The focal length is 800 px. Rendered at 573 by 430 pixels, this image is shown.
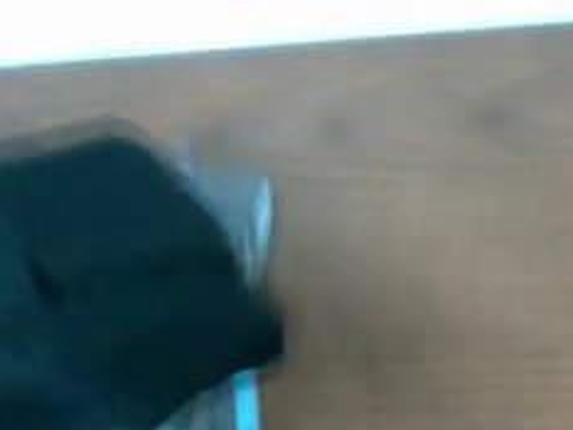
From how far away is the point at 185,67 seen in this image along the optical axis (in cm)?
61.5

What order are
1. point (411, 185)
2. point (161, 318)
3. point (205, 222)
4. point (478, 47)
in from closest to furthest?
point (161, 318)
point (205, 222)
point (411, 185)
point (478, 47)

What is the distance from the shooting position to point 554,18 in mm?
623

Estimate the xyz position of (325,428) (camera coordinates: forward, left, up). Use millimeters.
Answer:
(440, -22, -120)

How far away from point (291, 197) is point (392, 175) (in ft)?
0.23

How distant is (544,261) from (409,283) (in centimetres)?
8.9

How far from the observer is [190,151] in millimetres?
568

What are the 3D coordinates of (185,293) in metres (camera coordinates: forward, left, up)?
(0.369, 0.044, -0.036)

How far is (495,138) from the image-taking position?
555 mm

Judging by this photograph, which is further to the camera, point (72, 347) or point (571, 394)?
point (571, 394)

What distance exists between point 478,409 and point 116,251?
8.54 inches

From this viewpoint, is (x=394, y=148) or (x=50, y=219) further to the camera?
(x=394, y=148)

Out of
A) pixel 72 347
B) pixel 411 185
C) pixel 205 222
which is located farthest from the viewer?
pixel 411 185

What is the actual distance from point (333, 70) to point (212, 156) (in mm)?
115

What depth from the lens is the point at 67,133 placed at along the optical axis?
584 mm

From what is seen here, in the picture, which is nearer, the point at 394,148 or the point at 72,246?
the point at 72,246

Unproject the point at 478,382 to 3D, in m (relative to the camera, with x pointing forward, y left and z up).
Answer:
(0.448, -0.111, -0.097)

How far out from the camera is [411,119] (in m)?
0.57

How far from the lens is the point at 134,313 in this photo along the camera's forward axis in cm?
35.0

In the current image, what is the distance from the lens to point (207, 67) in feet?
2.01

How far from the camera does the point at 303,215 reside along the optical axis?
528mm

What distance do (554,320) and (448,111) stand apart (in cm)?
18.0

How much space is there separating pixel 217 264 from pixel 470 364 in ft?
0.54
